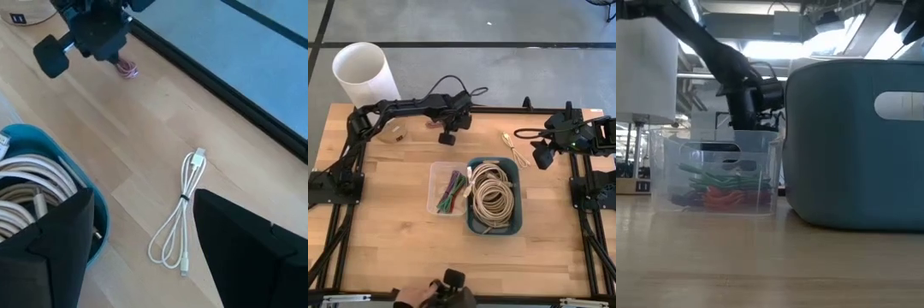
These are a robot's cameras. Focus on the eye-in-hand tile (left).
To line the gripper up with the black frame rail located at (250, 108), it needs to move nineteen centimetres to the right.
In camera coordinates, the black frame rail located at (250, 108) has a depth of forty-four centimetres.
